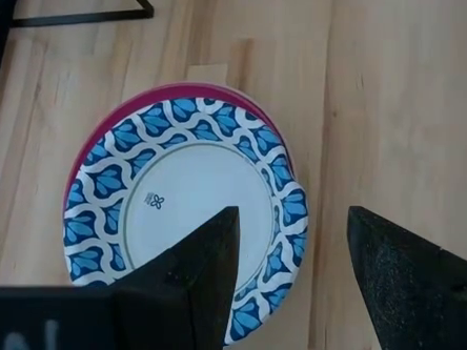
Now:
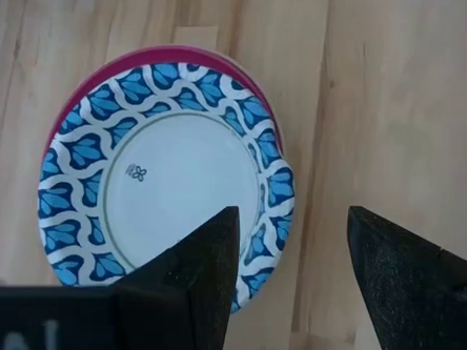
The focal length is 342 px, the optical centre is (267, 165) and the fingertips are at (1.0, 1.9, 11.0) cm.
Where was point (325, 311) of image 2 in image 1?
[341, 327]
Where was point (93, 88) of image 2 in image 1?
[116, 123]
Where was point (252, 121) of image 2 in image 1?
[266, 148]
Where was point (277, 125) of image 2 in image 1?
[287, 151]
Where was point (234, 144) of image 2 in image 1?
[247, 170]
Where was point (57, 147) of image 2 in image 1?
[82, 178]
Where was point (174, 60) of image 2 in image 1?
[191, 95]
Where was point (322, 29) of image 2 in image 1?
[323, 65]
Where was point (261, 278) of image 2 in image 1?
[280, 293]
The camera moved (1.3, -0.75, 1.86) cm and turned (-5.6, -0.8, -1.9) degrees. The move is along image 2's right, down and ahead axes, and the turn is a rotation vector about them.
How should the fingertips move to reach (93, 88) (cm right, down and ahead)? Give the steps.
In image 1: (116, 123)
Lens distortion: small
With the camera's turn undone = (116, 123) rotated by (5.6, 0.8, 1.9) degrees = (121, 84)
Shift in x = 121 - 93 = 28 px
Pixels from centre = 121 - 267 = -146 px
Depth = (focal length × move right - pixels from centre × move ahead) / shift = (342 × 1.3 - (-146) × 1.86) / 28 = (444.6 - (-271.56)) / 28 = 716.16 / 28 = 25.6 cm
Right of the camera ≈ -13.2 cm
Down from the camera ≈ -5.8 cm
From the fingertips = (right, down, depth) - fingertips = (-13.2, -5.8, 25.6) - (1.0, 1.9, 11.0) = (-14.2, -7.7, 14.6) cm
Between the fingers? no
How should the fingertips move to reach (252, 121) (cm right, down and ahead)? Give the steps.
In image 1: (266, 148)
Lens distortion: small
With the camera's turn undone = (266, 148) rotated by (5.6, 0.8, 1.9) degrees = (272, 114)
Shift in x = 272 - 252 = 20 px
Pixels from centre = 272 - 267 = 5 px
Depth = (focal length × move right - pixels from centre × move ahead) / shift = (342 × 1.3 - 5 × 1.86) / 20 = (444.6 - 9.3) / 20 = 435.3 / 20 = 21.8 cm
Right of the camera = (x - centre x) × depth / focal length = (252 - 267) × 21.8 / 342 = -1.0 cm
Down from the camera = (y - centre y) × depth / focal length = (121 - 165) × 21.8 / 342 = -2.8 cm
From the fingertips = (right, down, depth) - fingertips = (-1.0, -2.8, 21.8) - (1.0, 1.9, 11.0) = (-2.0, -4.7, 10.8) cm
Between the fingers? no
